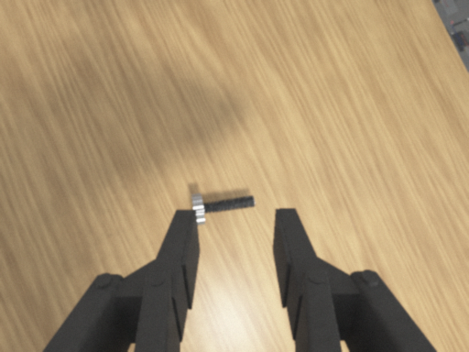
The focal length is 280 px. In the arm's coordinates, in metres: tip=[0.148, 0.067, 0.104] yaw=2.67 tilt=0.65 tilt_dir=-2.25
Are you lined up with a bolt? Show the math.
Bolt: at (219, 205)
Going straight down, the gripper lands at: (211, 218)
Gap right in the picture ≈ 0.006 m
Gap up in the picture ≈ 0.012 m
Picture right, in the arm's axes = (cos(yaw), sin(yaw)) = (cos(2.67), sin(2.67)) = (-0.891, 0.454)
Picture up, in the arm's axes = (-sin(yaw), cos(yaw)) = (-0.454, -0.891)
Move = gap right × picture right + gap up × picture up = 0.006 × (-0.891, 0.454) + 0.012 × (-0.454, -0.891) = (-0.011, -0.008) m
Goal = tip + move = (0.148, 0.067) + (-0.011, -0.008) = (0.137, 0.059) m
Distance to move = √((-0.011)² + (-0.008)²) = 0.014 m
Lined up (within 0.02 m)? 0.014 < 0.02, so yes
